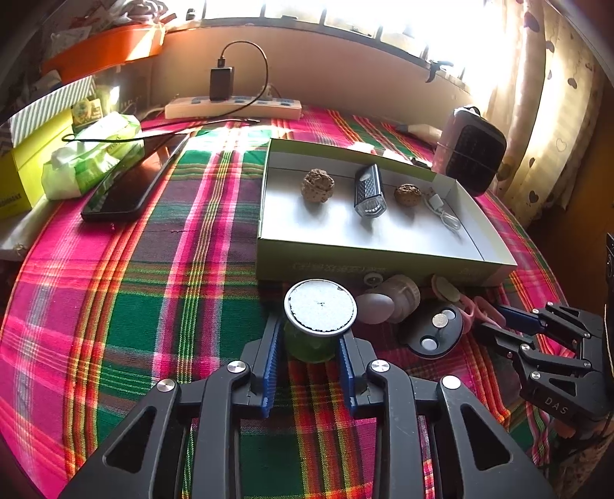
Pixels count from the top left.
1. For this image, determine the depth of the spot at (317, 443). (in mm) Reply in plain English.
It's roughly 92 mm from the lens.
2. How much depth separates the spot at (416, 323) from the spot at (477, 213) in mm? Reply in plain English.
88 mm farther.
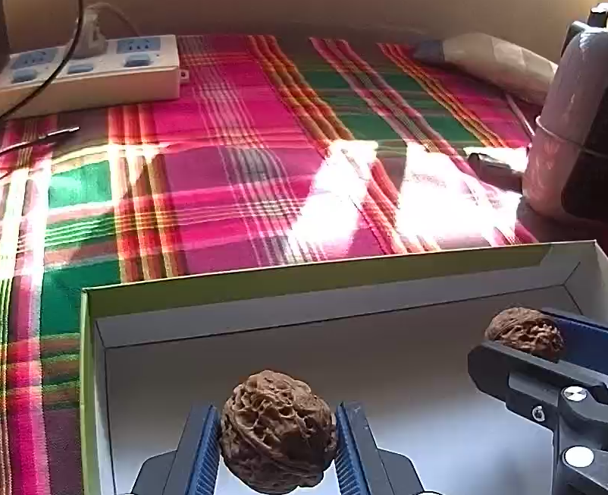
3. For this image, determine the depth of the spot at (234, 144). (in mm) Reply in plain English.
It's roughly 282 mm from the lens.
